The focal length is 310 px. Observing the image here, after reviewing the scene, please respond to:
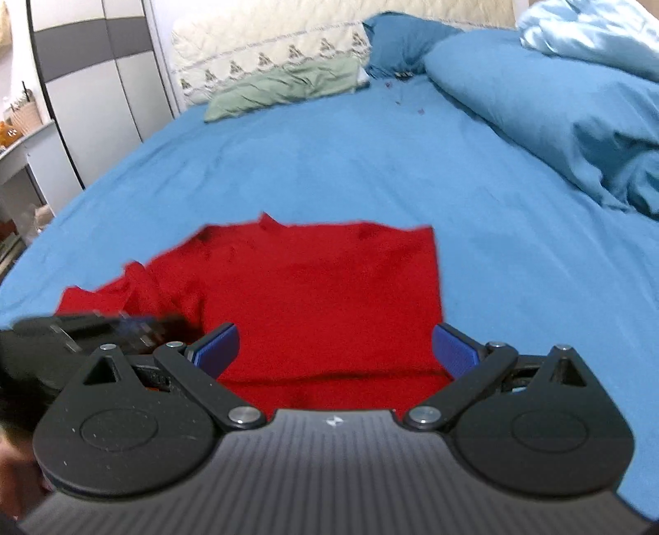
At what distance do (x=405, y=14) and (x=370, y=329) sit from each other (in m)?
1.457

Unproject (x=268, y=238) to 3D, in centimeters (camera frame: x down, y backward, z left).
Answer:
(-2.6, -35.4, 7.6)

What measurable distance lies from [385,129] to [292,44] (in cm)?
95.2

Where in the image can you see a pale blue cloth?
(589, 37)

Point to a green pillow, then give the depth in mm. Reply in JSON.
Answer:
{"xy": [283, 87], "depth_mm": 956}

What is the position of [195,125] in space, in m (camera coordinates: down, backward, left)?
(-0.526, -1.030, 0.538)

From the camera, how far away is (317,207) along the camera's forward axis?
15.63 inches

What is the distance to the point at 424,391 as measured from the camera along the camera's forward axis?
186 millimetres

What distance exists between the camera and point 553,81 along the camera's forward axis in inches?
12.48

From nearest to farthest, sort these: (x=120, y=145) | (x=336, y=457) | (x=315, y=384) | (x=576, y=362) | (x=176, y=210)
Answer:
(x=336, y=457) → (x=576, y=362) → (x=315, y=384) → (x=176, y=210) → (x=120, y=145)

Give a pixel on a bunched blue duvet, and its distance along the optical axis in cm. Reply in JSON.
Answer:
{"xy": [555, 107], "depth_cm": 30.6}

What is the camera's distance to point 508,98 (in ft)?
1.345

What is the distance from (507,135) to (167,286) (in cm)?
58.5

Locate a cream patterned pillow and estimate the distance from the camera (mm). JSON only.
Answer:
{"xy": [267, 46], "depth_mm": 1145}

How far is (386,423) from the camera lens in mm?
55

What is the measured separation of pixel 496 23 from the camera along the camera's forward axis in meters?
1.041

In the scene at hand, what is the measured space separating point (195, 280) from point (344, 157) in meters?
0.330

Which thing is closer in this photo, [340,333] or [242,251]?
[340,333]

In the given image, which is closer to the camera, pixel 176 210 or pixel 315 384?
pixel 315 384

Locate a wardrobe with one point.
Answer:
(94, 82)

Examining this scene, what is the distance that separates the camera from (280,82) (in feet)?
3.139

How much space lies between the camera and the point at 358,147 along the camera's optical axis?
1.750ft
